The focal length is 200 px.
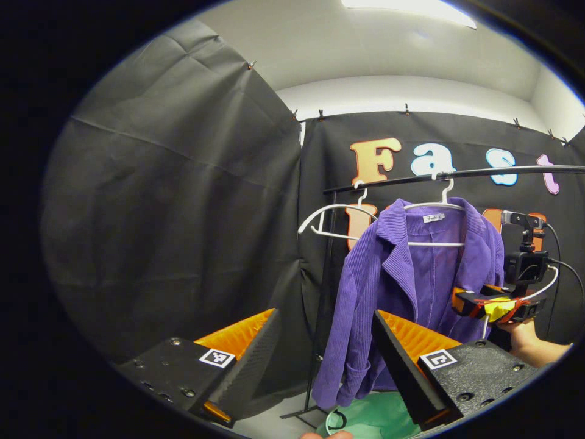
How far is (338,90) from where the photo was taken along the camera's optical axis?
5.340 ft

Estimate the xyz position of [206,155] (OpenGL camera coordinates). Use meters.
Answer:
(-0.292, 0.232, -0.567)

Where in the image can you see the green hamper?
(379, 418)

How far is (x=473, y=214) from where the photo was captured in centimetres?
27.7

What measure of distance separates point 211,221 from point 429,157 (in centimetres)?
101.1

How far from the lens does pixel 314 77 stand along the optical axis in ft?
5.64

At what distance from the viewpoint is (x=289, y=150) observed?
3.398ft

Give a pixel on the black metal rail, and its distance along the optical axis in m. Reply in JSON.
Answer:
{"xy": [464, 174], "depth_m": 0.294}

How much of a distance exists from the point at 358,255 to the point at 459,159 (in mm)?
887

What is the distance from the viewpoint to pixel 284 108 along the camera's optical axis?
970 mm

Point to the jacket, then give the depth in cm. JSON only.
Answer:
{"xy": [409, 286], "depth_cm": 26.4}

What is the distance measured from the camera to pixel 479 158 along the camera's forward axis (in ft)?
2.01

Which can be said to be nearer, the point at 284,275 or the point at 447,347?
the point at 447,347

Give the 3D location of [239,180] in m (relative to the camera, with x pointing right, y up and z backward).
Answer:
(-0.207, 0.170, -0.722)

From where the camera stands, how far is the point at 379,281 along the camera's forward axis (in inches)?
12.92

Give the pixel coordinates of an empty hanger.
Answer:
[330,222]

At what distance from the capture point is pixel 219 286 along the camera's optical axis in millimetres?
604

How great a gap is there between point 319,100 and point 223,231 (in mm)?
1915

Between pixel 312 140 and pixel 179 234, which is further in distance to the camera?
pixel 312 140

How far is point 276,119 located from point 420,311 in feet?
3.56

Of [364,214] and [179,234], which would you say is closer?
[179,234]
